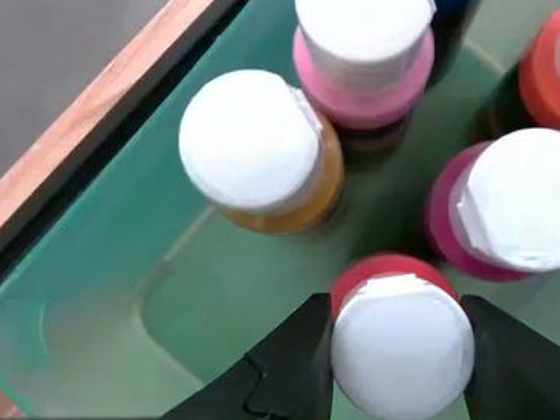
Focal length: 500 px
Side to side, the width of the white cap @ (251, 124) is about 0.027 m.
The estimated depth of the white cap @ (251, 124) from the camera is 0.093 m.
